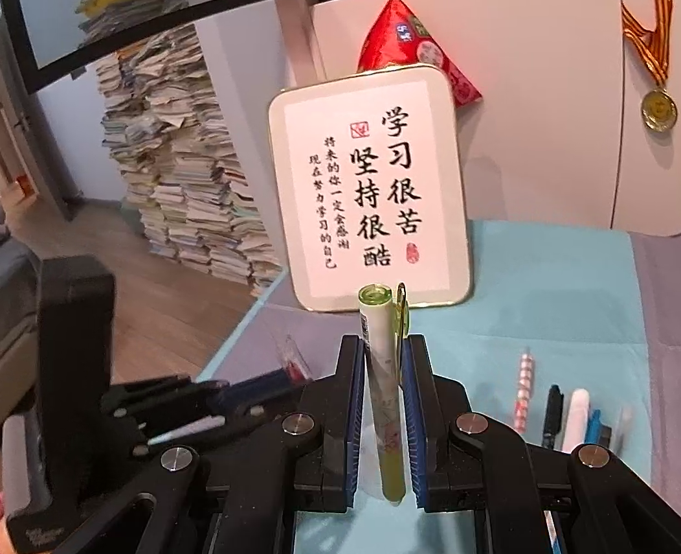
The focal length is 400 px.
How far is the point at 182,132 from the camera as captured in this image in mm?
1084

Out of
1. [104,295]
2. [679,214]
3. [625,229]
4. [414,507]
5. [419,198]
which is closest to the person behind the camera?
[104,295]

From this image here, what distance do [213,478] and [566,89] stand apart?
63.6 cm

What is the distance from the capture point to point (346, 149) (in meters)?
0.39

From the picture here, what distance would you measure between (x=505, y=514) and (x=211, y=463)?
2.29 inches

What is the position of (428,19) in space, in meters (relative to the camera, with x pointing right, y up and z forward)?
(0.129, 0.398, 0.515)

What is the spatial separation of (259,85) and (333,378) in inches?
28.70

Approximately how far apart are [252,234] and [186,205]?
0.34m

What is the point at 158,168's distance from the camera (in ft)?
4.30

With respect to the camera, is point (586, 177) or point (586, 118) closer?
point (586, 118)

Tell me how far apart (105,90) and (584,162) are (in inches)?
58.67

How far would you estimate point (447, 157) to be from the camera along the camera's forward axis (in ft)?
1.18

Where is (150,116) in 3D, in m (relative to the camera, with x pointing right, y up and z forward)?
(-0.632, 0.503, 1.120)

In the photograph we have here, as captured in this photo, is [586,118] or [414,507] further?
[586,118]

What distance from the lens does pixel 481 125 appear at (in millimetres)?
598

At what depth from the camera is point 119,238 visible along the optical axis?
6.766 feet

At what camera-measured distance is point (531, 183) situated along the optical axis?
62.1 cm

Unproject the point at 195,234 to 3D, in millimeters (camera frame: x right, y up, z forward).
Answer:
(-542, 148, 1416)

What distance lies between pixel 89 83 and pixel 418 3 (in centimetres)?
212.8

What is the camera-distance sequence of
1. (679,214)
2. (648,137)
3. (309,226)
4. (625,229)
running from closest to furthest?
(309,226), (648,137), (679,214), (625,229)

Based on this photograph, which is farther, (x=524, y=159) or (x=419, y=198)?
(x=524, y=159)

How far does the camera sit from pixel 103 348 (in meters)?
0.11

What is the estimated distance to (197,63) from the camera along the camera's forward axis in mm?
845
